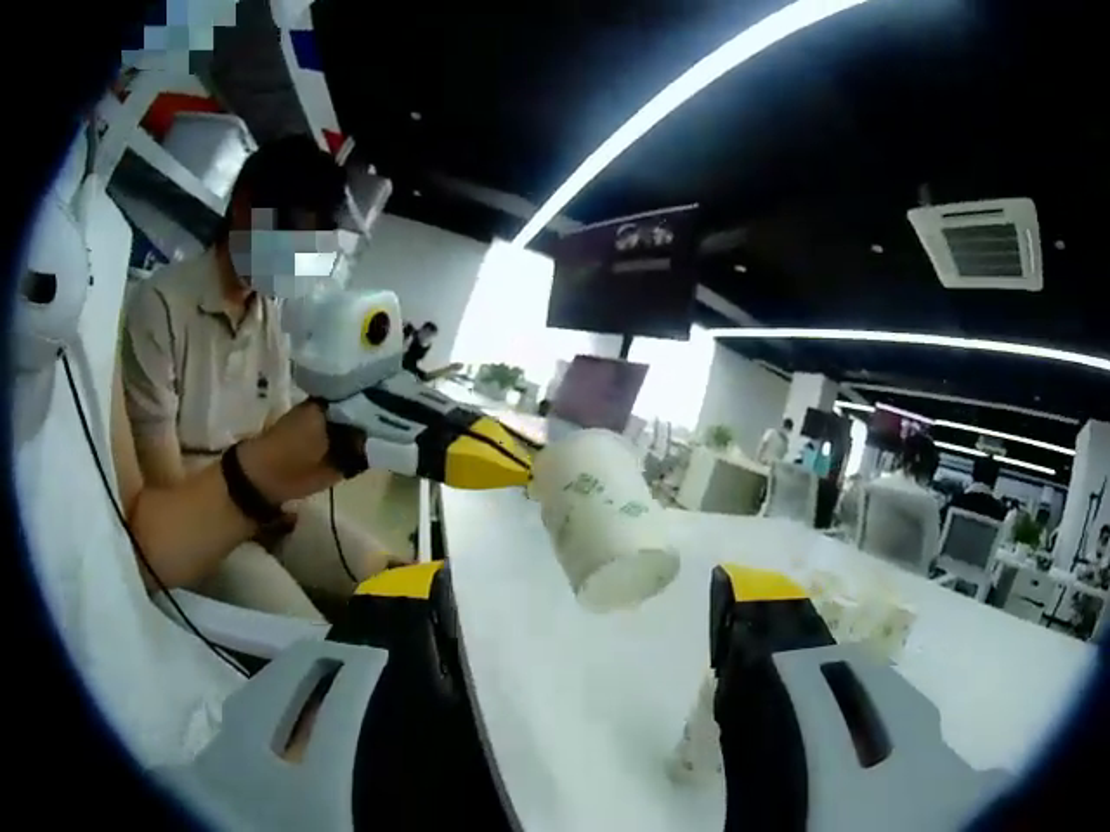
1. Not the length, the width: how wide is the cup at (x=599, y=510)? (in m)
0.051 m
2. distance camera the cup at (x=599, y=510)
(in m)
0.160 m
